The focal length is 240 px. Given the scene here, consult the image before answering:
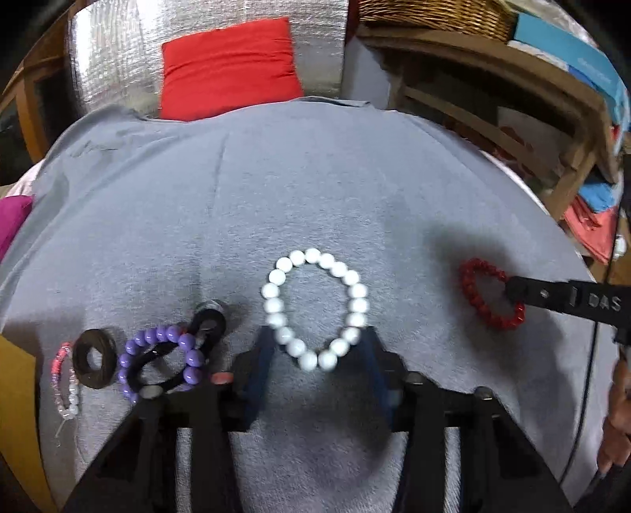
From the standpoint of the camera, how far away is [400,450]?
0.086m

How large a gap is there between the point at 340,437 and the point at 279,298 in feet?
0.269

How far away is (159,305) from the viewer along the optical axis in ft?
0.425

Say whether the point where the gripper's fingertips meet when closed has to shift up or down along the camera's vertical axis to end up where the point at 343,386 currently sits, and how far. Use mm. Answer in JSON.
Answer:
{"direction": "down", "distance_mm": 22}

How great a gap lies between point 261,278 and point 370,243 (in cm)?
7.8

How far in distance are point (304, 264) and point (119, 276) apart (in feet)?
0.476

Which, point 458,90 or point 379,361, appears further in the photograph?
point 458,90

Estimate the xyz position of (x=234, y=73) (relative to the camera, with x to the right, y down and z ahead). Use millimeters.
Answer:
(-211, -521, 456)

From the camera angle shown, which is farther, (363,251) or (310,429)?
(363,251)

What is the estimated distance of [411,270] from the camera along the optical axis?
0.505 feet

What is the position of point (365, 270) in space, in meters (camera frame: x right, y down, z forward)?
(0.032, 0.000, 0.151)

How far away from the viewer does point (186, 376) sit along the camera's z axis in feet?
0.323

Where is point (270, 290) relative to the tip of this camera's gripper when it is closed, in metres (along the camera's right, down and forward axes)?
(-0.025, -0.023, 0.004)

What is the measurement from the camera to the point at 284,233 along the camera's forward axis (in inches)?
6.62

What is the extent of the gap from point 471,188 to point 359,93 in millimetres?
807

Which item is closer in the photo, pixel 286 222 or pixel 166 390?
pixel 166 390

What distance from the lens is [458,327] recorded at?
0.129 metres

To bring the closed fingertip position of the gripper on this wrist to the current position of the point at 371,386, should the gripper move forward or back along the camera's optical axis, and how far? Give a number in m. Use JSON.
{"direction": "back", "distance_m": 0.023}

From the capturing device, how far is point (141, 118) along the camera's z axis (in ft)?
1.202

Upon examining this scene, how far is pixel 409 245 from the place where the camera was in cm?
16.8

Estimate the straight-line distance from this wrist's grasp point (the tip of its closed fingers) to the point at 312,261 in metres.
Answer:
0.045

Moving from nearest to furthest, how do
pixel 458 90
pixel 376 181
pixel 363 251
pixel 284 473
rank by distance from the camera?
pixel 284 473 → pixel 363 251 → pixel 376 181 → pixel 458 90

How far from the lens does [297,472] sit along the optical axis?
8.1cm

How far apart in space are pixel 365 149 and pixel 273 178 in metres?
0.133

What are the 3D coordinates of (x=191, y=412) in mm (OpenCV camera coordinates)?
(-41, 47, 62)

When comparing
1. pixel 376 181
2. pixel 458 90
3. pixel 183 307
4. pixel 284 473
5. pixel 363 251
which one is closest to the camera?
pixel 284 473

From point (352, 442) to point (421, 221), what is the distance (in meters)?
0.170
